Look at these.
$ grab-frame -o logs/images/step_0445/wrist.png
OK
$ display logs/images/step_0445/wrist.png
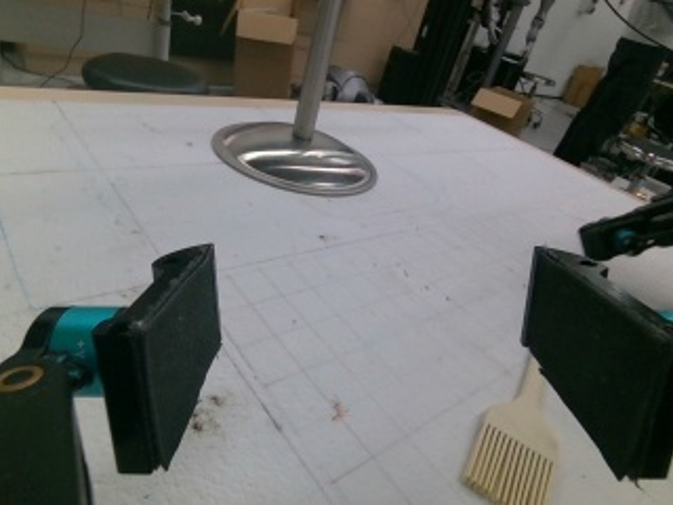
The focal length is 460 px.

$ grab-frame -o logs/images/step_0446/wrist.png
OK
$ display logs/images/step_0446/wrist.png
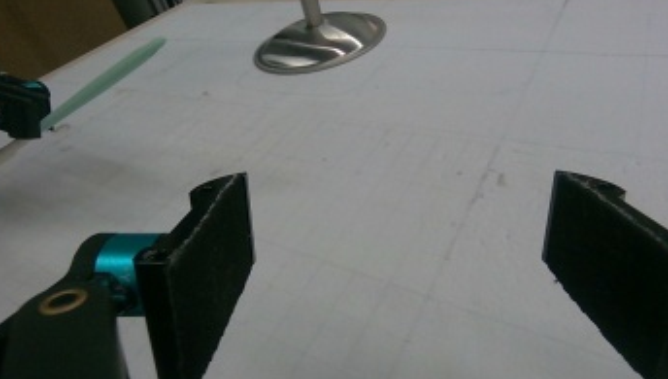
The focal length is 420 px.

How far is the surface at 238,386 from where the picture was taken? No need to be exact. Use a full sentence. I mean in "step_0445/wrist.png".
The camera's distance to the surface at 238,386 comes out to 19 centimetres.
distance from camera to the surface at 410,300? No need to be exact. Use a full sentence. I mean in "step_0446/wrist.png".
Measured from the camera, the surface at 410,300 is 20 centimetres away.
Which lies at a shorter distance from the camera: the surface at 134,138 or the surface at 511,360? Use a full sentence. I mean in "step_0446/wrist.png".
Weighing the surface at 134,138 against the surface at 511,360 for camera distance, the nearer is the surface at 511,360.
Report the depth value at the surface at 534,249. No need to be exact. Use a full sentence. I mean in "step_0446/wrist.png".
From where the picture was taken, the surface at 534,249 is about 20 centimetres away.
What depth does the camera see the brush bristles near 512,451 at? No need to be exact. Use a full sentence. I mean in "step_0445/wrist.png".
The photo places the brush bristles near 512,451 at a depth of 19 centimetres.
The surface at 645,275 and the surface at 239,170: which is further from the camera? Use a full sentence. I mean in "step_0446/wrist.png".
Seen from the camera, of the surface at 645,275 and the surface at 239,170 the further one is the surface at 239,170.
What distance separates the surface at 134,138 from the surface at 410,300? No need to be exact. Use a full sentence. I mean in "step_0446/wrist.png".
Going straight from the surface at 134,138 to the surface at 410,300 covers 30 centimetres.
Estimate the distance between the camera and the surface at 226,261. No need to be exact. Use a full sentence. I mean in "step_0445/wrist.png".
From where the picture was taken, the surface at 226,261 is about 26 centimetres away.
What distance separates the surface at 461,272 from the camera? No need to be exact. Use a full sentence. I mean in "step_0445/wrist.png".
The estimated depth of the surface at 461,272 from the camera is 31 centimetres.
